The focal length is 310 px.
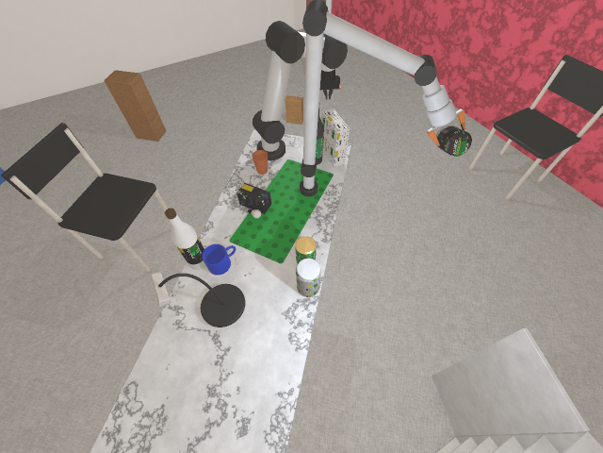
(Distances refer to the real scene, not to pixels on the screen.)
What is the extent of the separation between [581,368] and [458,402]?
2.834 ft

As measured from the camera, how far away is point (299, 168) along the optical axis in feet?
4.69

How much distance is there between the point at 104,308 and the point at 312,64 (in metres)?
1.96

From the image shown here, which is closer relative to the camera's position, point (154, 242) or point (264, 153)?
point (264, 153)

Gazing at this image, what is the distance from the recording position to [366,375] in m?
1.71

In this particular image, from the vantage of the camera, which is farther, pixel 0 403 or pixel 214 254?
pixel 0 403

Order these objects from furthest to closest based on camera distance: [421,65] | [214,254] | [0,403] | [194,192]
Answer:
[194,192] > [0,403] > [214,254] > [421,65]

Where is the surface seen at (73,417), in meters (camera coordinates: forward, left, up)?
(1.616, 1.205, -1.010)

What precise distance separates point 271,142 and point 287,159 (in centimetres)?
12.4

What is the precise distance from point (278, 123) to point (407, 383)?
152.6 centimetres

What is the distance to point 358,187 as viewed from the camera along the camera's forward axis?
2.52 metres

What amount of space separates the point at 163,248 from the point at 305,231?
1418mm

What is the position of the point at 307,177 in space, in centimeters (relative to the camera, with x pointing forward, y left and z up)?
(125.5, -2.5, 19.9)

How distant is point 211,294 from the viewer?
3.480 feet

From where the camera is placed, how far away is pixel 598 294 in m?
1.96

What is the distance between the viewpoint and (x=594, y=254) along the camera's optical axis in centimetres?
213.2

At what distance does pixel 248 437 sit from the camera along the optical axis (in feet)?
2.76

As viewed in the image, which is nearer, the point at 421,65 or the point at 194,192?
the point at 421,65

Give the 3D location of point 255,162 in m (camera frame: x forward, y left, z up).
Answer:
(1.352, 0.202, 0.282)

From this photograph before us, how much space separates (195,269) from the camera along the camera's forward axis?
3.732 ft

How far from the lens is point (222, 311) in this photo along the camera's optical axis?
40.37 inches

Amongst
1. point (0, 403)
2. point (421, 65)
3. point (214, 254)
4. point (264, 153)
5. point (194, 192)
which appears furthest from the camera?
point (194, 192)

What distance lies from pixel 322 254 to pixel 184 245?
0.50 metres
